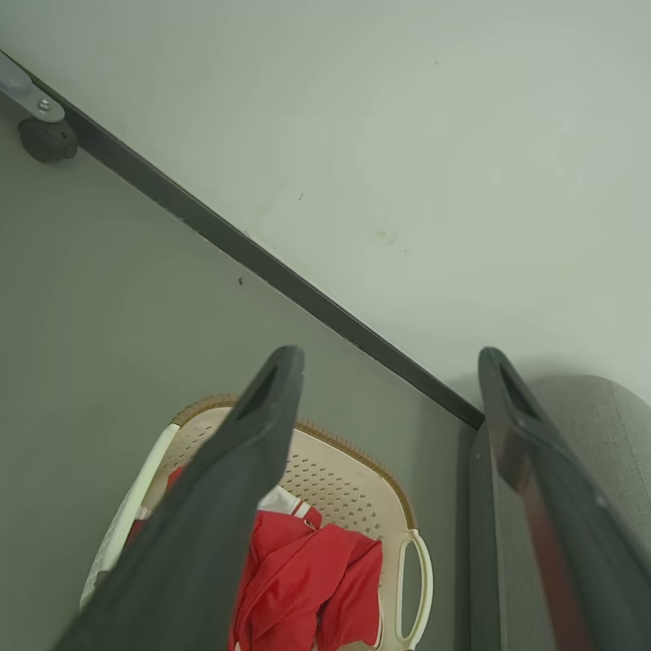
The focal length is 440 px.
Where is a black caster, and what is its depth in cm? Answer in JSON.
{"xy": [48, 136], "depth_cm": 51.9}
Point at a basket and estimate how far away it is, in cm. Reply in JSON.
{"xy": [334, 477], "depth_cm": 51.2}
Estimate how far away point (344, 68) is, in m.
0.503
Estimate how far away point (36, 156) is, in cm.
53.5
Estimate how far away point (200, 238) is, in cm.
66.6
